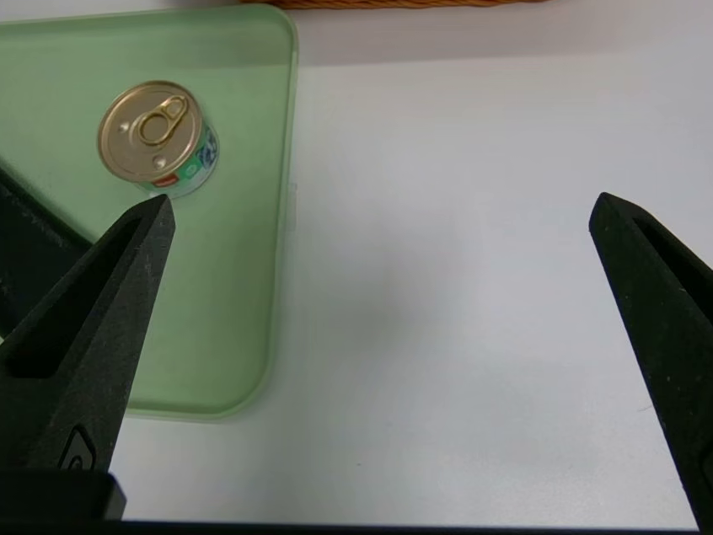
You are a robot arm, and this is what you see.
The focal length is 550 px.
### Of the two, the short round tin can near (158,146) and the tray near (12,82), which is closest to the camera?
The short round tin can, by the look of it.

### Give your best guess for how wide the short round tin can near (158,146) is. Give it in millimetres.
Somewhere near 72 mm.

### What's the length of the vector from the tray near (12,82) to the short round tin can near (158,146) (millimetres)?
My estimate is 163 mm.

